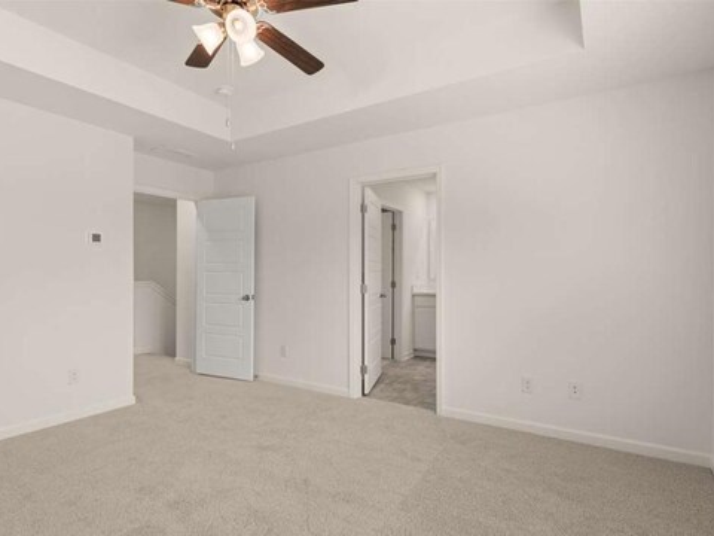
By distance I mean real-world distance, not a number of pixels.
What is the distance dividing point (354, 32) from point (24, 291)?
3.06m

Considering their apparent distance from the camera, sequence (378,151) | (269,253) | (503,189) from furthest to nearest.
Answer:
1. (269,253)
2. (378,151)
3. (503,189)

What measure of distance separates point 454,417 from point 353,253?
1743 millimetres

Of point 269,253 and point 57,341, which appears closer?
point 57,341

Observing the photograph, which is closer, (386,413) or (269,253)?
(386,413)

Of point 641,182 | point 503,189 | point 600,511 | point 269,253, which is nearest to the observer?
point 600,511

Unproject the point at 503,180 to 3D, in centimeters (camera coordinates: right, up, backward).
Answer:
(115, 68, -336)

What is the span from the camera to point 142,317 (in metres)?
6.57

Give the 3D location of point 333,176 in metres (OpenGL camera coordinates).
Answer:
(-0.23, 0.91, -4.31)

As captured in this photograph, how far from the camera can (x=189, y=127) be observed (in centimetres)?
378

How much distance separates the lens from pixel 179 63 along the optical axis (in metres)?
3.28

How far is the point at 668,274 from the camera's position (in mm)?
2752

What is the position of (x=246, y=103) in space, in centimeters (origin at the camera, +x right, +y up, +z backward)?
(-102, 151, -400)

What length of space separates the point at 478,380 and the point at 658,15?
2.60 meters

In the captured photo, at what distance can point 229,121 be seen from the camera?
4.11m

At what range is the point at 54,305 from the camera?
3483mm

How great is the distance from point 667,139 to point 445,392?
2.42m

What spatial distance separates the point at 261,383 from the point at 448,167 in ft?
9.67

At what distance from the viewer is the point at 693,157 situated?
2672 millimetres

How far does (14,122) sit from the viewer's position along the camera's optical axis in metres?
3.26

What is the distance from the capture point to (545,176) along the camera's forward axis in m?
3.18

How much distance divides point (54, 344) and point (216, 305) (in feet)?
5.64

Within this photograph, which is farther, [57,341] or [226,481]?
[57,341]
